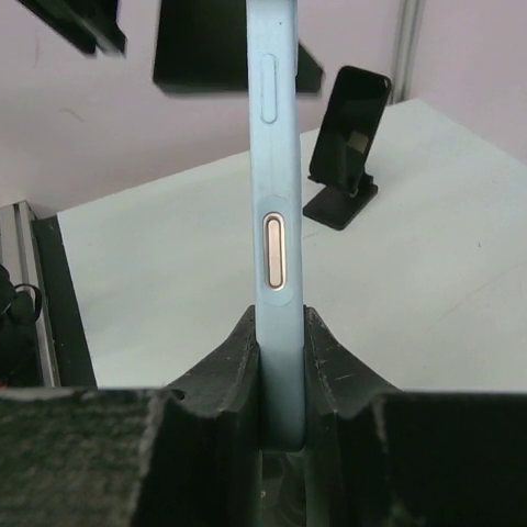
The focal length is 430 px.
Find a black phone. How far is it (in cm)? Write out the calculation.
Position in the image: (360, 93)
Edge pixels: (330, 186), (368, 71)
Span in pixels = √((368 − 330)² + (186 − 71)²) = 121 px
Physical span ≈ 15.2 cm
Depth = focal length × physical span / span in pixels = 430 × 15.2 / 121 = 54.0 cm
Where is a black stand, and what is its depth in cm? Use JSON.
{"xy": [333, 208], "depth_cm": 62.4}
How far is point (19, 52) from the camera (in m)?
0.557
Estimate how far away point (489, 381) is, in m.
0.438
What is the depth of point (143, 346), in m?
0.485
